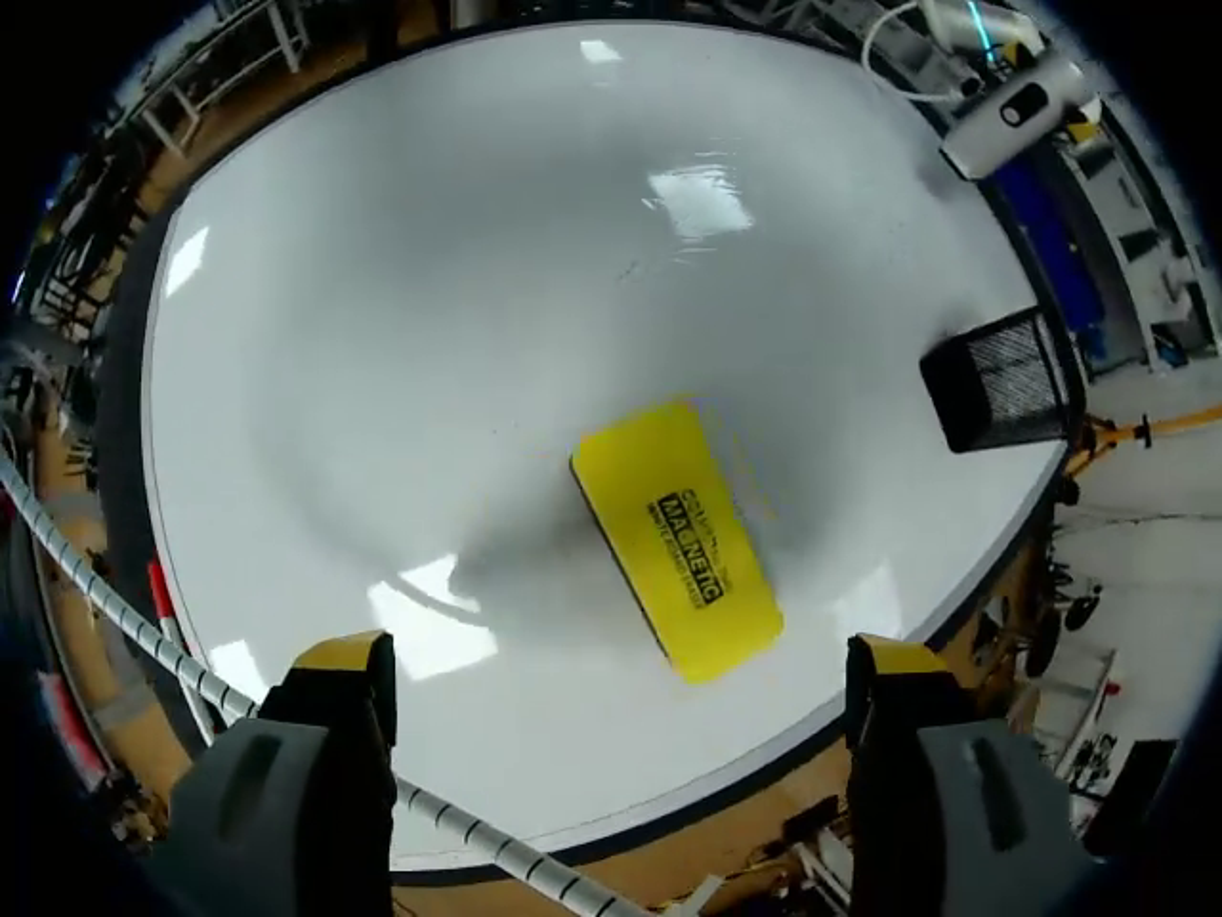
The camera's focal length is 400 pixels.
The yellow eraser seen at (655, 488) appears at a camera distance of 15 cm.
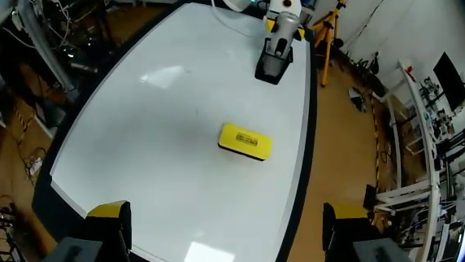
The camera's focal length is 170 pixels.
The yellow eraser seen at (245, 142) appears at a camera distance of 35 cm.
